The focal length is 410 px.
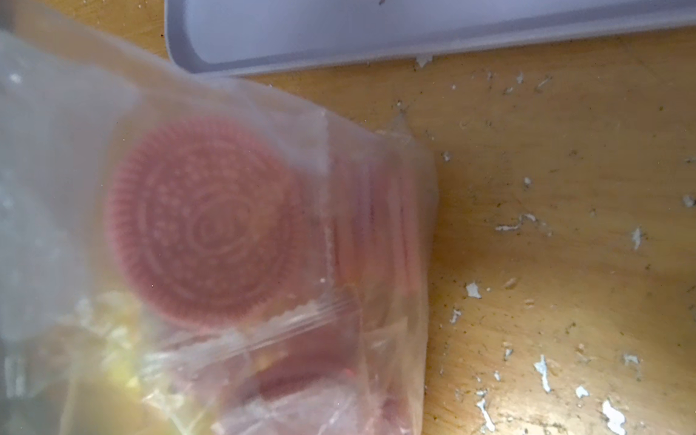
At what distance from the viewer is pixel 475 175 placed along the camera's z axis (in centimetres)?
16.1

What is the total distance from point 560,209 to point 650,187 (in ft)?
0.084

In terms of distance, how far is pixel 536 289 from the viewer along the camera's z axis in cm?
14.5

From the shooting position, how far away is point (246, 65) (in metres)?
0.240

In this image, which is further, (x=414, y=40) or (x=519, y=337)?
(x=414, y=40)

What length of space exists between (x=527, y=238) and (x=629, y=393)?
0.187 ft

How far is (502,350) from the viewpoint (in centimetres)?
15.2

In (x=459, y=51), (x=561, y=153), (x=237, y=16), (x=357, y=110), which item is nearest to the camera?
(x=561, y=153)

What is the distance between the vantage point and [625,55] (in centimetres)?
13.2

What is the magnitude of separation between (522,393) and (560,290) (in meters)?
0.039

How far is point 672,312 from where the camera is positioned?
0.121m

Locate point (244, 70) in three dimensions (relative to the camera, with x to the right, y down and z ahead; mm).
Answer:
(-58, -75, 237)

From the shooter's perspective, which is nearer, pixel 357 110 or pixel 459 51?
pixel 459 51

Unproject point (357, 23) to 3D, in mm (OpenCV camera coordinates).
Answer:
(5, -81, 193)

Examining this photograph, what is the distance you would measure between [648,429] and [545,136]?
0.096 metres

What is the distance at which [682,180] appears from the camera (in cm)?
12.2

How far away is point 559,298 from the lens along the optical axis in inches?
5.53

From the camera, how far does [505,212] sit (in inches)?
6.02

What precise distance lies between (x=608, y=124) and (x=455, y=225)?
2.36 inches

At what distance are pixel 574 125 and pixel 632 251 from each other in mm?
43

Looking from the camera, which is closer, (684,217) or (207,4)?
(684,217)

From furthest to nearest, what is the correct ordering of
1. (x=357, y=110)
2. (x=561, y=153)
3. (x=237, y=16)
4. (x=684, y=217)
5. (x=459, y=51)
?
(x=237, y=16), (x=357, y=110), (x=459, y=51), (x=561, y=153), (x=684, y=217)

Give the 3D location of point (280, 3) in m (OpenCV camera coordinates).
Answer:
(-0.035, -0.103, 0.224)
